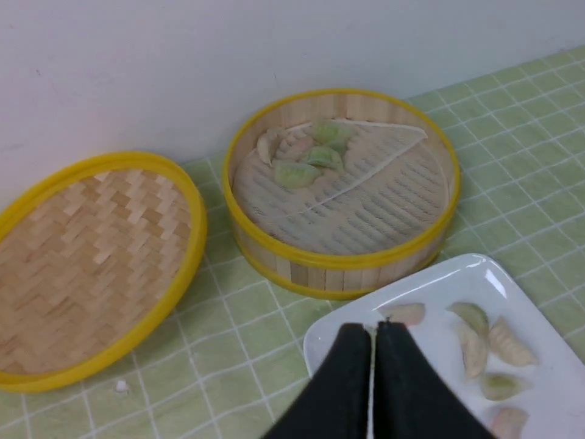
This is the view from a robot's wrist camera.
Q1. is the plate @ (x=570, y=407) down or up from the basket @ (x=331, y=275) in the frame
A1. Down.

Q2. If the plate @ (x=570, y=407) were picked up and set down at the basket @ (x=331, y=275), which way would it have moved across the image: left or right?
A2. Left.

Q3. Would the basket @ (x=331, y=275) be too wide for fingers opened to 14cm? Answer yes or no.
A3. Yes.

